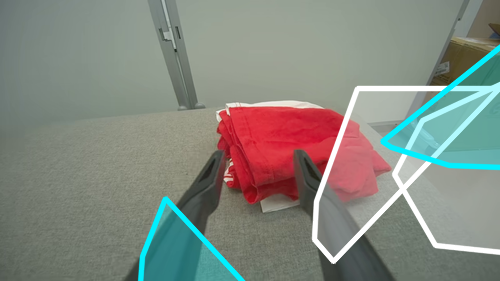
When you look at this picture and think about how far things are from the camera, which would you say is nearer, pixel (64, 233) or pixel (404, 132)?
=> Pixel (64, 233)
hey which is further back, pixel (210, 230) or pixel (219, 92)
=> Pixel (219, 92)
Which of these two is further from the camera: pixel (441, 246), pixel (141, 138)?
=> Pixel (141, 138)
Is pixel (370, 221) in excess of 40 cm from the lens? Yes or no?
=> No
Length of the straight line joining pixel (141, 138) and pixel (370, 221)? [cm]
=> Approximately 33.4 cm
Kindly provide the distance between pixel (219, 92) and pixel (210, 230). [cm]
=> Approximately 55.1 cm
